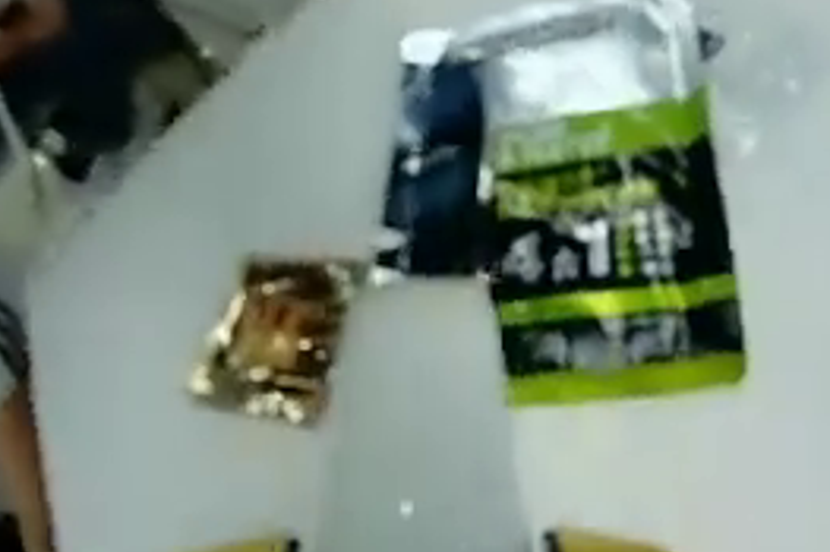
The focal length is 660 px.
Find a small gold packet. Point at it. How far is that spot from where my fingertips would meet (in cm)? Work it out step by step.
Where the fingertips would meet: at (482, 513), depth ≈ 12.8 cm
Small gold packet: at (269, 358), depth ≈ 23.3 cm
Forward = object depth − fingertip depth = 23.3 − 12.8 = 10.5 cm
Right of the fingertips ≈ -6.8 cm
Down from the fingertips ≈ -1.4 cm
Total distance = √(forward² + right² + down²) = √(10.5² + (-6.8)² + (-1.4)²) = 12.6 cm
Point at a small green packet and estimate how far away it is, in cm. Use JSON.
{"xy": [604, 216], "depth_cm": 19.3}
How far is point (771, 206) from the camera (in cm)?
17.0
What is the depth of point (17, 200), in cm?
137.3
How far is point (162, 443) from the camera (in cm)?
24.2
